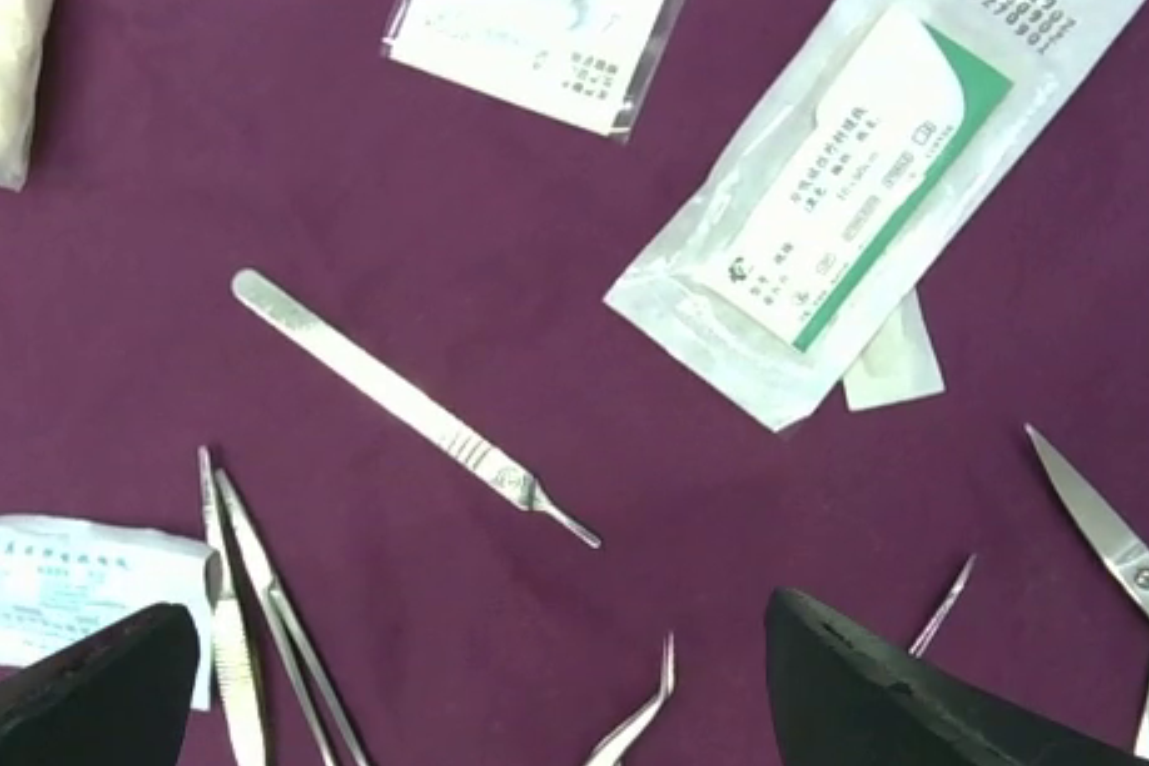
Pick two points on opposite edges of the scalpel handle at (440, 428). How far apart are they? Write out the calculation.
True span ~ 12.6 cm
Edges: (234, 276), (600, 546)
Span in the image = sqrt((600 - 234)**2 + (546 - 276)**2) = 455 px
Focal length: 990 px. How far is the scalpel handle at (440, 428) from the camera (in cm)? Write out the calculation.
Depth = focal length * true span / span in the image = 990 * 12.6 / 455 = 27.4 cm
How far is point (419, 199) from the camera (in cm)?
26.6
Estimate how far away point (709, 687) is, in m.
0.258
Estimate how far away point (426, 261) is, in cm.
26.7
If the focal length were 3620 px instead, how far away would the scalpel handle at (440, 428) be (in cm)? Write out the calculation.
Depth = focal length * true span / span in the image = 3620 * 12.6 / 455 = 100.2 cm
